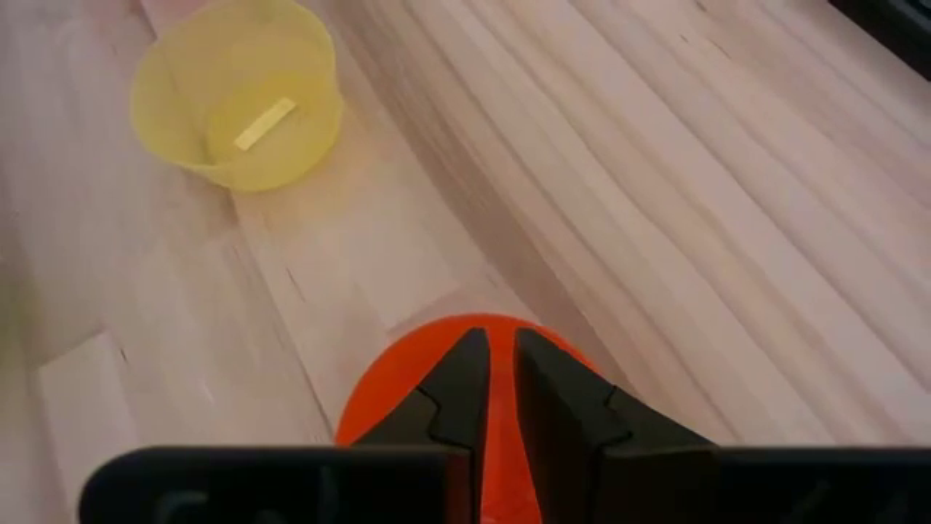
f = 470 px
In this camera frame, the fingers aim at the yellow bowl located at (240, 95) once they move up.
Only counting the approach direction, the yellow bowl located at (240, 95) is forward of the fingertip plane by 23.9 centimeters.
In the photo, the yellow bowl located at (240, 95) is found to the left of the gripper.
